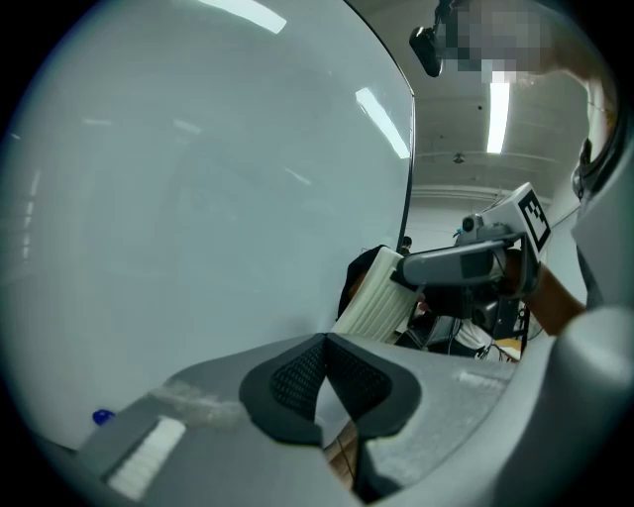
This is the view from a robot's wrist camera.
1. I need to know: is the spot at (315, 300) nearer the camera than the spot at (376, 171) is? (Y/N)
Y
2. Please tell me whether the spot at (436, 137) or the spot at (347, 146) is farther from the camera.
the spot at (436, 137)
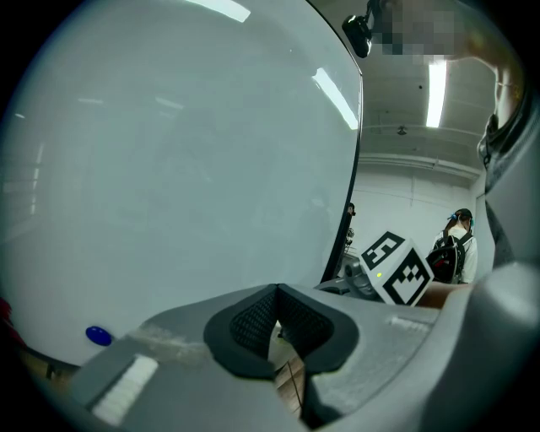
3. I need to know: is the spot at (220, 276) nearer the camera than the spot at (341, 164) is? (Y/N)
Y
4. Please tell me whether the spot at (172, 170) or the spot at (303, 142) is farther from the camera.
the spot at (303, 142)
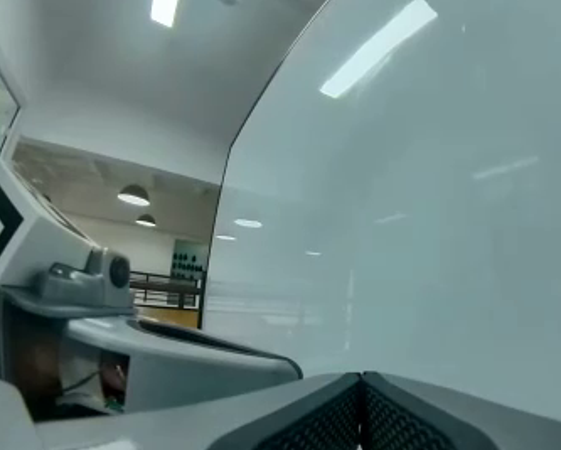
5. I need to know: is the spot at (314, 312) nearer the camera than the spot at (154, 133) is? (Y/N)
Y
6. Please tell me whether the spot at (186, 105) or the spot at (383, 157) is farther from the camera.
the spot at (186, 105)
